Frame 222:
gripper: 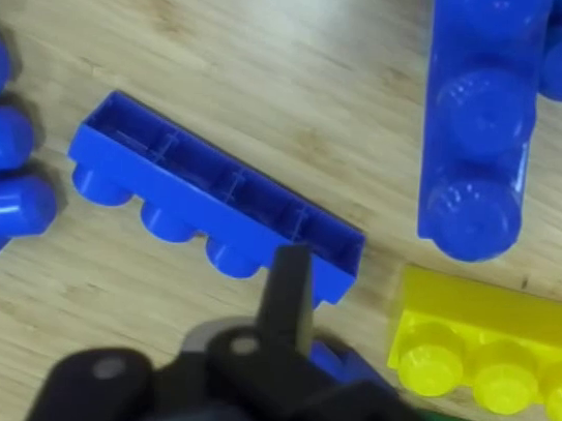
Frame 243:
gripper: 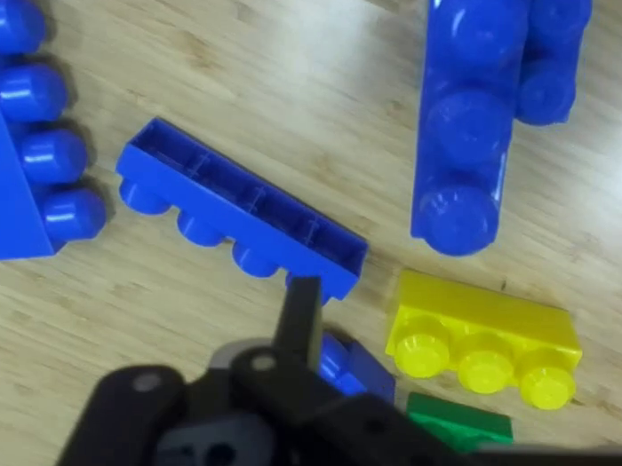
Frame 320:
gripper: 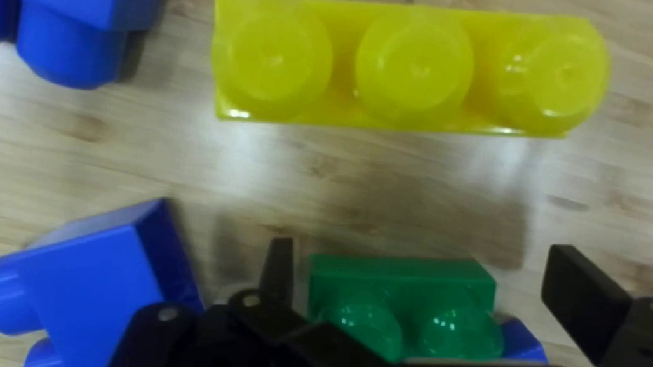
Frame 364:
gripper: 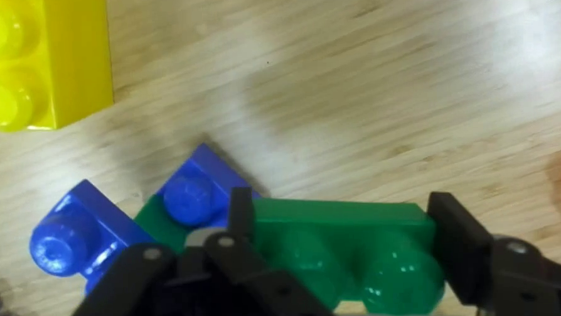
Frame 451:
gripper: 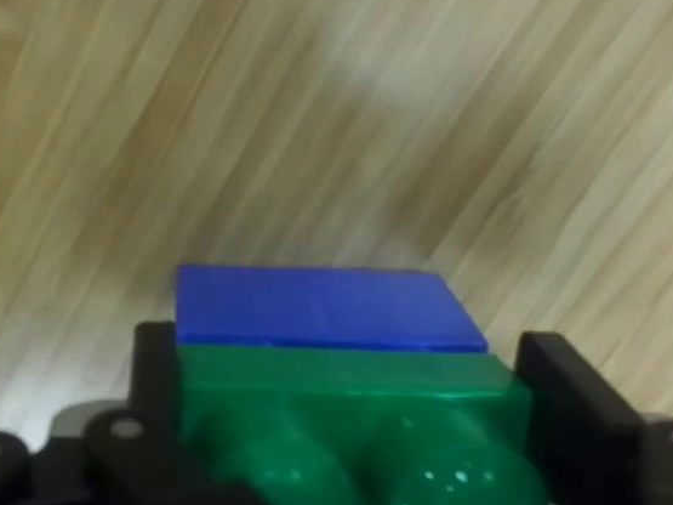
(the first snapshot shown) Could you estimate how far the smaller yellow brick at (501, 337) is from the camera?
31.3 cm
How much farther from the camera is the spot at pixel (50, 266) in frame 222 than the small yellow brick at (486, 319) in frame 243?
6.2 cm
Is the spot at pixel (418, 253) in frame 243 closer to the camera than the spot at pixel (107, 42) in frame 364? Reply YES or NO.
NO
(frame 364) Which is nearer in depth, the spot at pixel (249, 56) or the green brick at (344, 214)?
the green brick at (344, 214)
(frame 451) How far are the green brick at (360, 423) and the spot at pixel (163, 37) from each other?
9.3 cm
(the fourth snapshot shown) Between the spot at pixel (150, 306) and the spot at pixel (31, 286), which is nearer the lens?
the spot at pixel (150, 306)
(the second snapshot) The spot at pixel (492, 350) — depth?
30.6 cm
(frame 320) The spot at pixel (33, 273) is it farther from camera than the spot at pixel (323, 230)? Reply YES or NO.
NO
